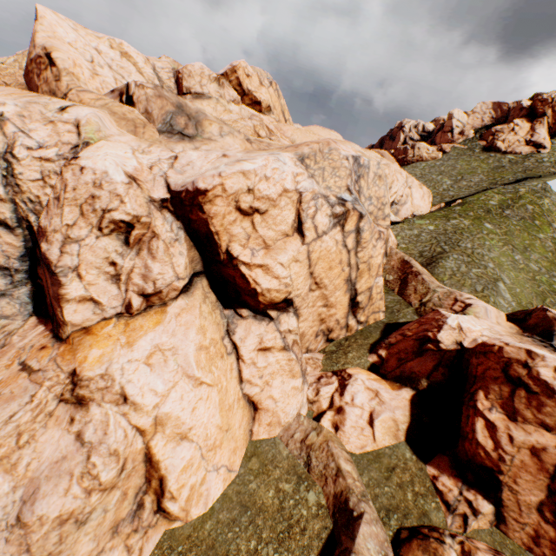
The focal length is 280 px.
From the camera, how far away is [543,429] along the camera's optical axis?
525 inches

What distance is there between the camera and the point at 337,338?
960 inches

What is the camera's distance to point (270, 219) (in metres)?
17.1

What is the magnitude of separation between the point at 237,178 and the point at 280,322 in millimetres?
9297

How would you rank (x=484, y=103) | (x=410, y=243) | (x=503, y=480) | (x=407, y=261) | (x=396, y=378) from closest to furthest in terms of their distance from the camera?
(x=503, y=480) < (x=396, y=378) < (x=407, y=261) < (x=410, y=243) < (x=484, y=103)

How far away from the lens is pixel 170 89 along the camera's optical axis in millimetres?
33781

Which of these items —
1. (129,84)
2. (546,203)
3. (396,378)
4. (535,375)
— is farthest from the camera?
(546,203)

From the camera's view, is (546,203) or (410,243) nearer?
(410,243)

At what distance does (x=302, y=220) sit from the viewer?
1805 centimetres

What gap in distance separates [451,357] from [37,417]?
23384 millimetres

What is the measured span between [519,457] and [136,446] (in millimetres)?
17674

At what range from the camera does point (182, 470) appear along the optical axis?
13094mm

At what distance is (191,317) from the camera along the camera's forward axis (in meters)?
16.5

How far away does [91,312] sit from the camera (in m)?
15.3

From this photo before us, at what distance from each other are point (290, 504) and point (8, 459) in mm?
12190

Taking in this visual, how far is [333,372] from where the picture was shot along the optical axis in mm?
20250

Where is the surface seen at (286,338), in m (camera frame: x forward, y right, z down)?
(18.23, 0.54, 3.96)

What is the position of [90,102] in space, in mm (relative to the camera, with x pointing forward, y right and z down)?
(21703, -14616, -13734)

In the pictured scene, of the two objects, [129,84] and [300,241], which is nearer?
[300,241]

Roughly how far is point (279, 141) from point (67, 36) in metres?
21.2

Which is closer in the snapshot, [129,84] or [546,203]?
[129,84]

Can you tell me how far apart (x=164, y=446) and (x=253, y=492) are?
16.5 ft

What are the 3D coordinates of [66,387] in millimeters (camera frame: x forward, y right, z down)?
(13148, -10005, 5157)
